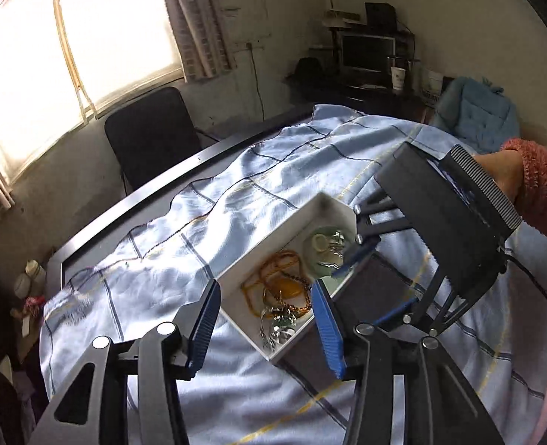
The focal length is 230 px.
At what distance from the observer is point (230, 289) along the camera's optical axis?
0.24 m

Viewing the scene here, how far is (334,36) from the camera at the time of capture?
4.036ft

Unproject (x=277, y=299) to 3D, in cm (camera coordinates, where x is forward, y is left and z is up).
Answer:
(23.8, -0.5, -8.3)

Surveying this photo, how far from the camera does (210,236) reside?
33.0cm

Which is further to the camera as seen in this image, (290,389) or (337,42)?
(337,42)

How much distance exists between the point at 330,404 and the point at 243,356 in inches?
3.91

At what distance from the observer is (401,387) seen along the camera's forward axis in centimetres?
15.3

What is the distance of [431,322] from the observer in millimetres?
143

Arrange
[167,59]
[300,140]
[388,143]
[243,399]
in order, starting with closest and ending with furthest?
[243,399] < [388,143] < [300,140] < [167,59]

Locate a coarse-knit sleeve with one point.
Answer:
(543, 185)

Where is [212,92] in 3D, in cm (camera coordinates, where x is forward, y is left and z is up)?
(111.6, 33.6, 73.5)

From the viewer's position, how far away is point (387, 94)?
3.125 ft

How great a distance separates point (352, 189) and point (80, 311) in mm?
485

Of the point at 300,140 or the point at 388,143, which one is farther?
the point at 300,140

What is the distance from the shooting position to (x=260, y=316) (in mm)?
230

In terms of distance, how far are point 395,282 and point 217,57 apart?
1169 mm

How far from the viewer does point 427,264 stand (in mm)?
239

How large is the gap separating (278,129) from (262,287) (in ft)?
1.48
